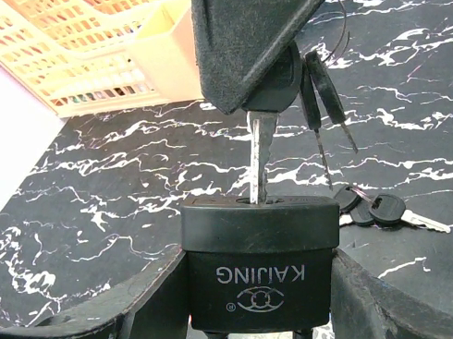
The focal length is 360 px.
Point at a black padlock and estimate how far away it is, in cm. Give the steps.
Position in the image: (260, 258)
Endpoints: (190, 303), (329, 303)
Apparent size = 329 − 190 = 139 px
Actual size ≈ 5.0 cm
Distance = focal length × actual size ÷ apparent size = 360 × 5.0 ÷ 139 = 12.9 cm
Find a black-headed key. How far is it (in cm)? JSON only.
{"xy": [307, 91], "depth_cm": 13.9}
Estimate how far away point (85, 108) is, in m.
0.553
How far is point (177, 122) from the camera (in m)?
0.441
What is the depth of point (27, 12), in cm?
52.0
